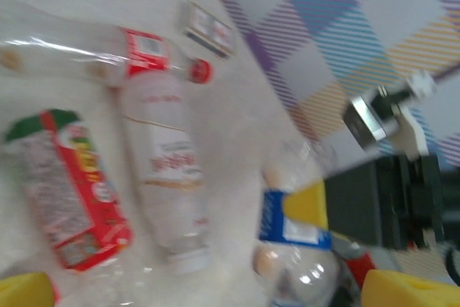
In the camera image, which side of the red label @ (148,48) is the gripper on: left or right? right
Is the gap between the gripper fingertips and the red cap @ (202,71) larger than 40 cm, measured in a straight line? no
